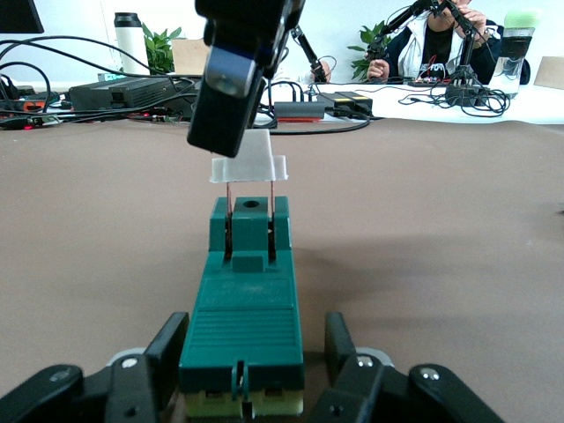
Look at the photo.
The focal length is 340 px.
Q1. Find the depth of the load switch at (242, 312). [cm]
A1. 13.7 cm

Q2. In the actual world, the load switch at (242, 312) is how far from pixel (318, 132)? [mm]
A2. 437 mm

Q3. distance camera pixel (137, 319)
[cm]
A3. 17.7 cm

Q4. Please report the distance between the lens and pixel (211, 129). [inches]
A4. 5.6 in

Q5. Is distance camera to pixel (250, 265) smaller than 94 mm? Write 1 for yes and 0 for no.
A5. 0

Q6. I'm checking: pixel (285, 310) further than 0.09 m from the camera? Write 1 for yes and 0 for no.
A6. 1

